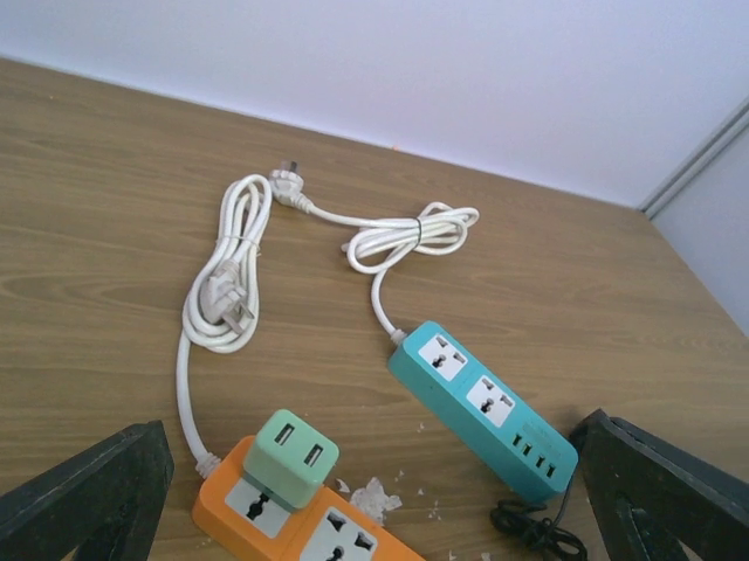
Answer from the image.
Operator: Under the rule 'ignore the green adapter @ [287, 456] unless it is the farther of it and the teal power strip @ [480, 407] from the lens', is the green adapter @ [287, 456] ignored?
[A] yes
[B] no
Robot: A
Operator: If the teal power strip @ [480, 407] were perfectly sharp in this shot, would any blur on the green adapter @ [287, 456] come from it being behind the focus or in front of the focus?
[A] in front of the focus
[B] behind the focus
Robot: A
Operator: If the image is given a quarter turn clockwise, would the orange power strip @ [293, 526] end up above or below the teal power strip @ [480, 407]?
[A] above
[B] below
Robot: A
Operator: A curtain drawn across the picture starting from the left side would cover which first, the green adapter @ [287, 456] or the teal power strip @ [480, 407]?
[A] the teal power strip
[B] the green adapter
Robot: B
